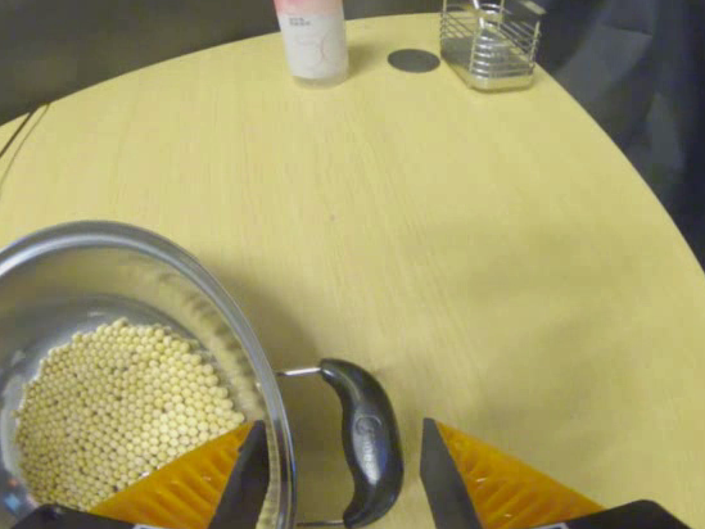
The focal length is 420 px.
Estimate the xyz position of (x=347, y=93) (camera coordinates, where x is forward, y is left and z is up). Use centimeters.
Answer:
(34.9, 0.4, 17.9)

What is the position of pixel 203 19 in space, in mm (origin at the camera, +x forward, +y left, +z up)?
(391, 178, 335)

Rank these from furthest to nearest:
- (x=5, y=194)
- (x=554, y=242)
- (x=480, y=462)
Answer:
1. (x=5, y=194)
2. (x=554, y=242)
3. (x=480, y=462)

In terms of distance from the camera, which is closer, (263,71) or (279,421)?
(279,421)

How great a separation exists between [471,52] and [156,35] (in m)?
0.371

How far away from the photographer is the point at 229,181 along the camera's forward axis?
29.8cm

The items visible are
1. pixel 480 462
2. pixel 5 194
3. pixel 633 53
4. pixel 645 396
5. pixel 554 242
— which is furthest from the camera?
pixel 633 53

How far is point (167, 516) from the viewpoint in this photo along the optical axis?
7.9 cm

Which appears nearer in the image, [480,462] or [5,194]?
[480,462]

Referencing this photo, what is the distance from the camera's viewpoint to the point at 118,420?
20.1 centimetres

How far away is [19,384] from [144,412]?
0.112m

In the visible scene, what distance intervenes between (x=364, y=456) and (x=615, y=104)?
712 millimetres

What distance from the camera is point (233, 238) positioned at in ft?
0.880

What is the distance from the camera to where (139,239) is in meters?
0.181

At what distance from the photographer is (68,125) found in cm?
37.9

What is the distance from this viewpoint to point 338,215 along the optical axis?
273 millimetres

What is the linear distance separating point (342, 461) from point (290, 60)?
1.198ft

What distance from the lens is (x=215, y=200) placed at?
289 millimetres

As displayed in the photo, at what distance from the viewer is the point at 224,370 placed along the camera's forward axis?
8.32 inches

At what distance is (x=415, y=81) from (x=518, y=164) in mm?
145

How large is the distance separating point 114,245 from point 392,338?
159mm

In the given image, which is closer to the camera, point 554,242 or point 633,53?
point 554,242

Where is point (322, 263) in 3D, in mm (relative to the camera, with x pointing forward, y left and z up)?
(253, 18, 0)
